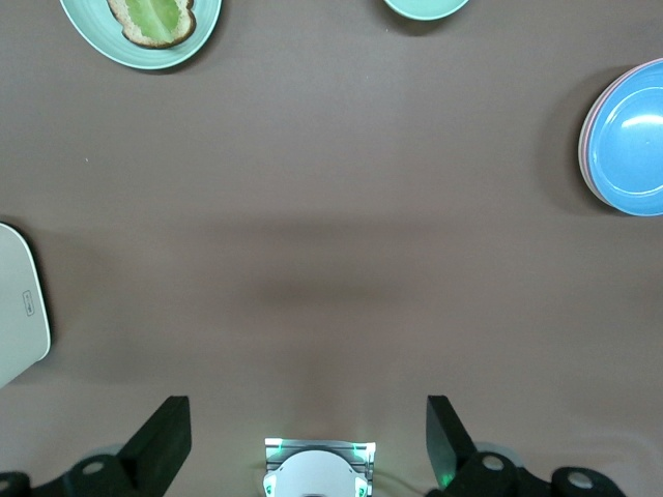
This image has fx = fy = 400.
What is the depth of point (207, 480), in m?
0.735
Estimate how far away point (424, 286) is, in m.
0.618
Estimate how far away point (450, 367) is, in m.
0.662
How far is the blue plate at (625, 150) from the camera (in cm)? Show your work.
Real size ≈ 17.8 cm
Opposite edges: (625, 78), (625, 211)
Apparent size = 211 − 78 = 133 px
Depth = focal length × real size ÷ apparent size = 400 × 17.8 ÷ 133 = 53.5 cm
